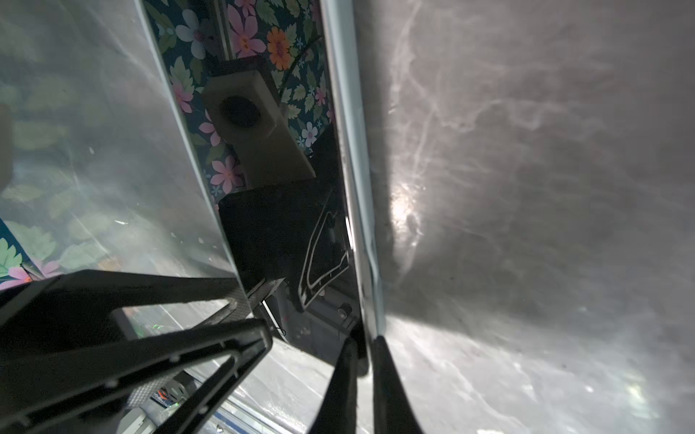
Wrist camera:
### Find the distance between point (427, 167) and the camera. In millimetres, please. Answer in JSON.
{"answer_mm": 74}

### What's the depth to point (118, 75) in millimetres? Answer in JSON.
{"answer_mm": 114}

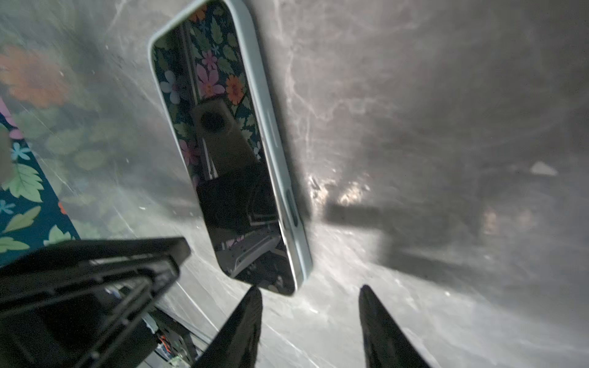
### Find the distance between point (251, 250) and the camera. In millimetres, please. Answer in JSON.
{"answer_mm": 125}

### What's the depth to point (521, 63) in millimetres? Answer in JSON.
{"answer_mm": 60}

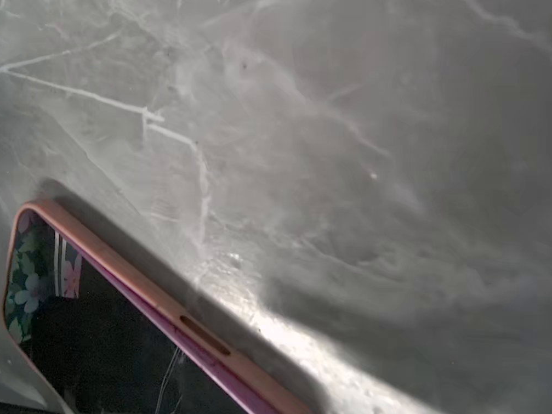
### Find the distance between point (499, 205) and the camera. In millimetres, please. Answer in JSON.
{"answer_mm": 100}

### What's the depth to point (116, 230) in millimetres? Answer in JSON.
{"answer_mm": 140}

